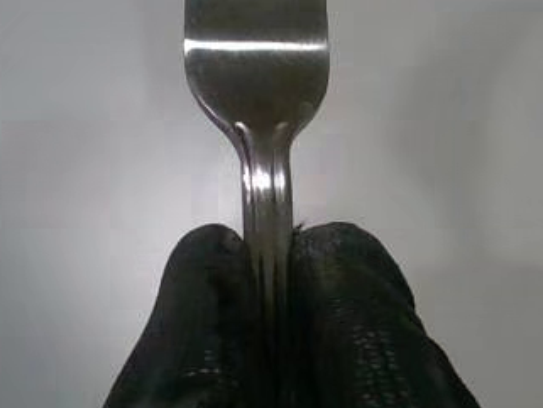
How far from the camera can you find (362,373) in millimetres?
66

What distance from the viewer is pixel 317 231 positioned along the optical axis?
0.098 metres

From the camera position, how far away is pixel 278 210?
11.2 cm

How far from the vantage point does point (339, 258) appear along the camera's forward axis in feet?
0.277
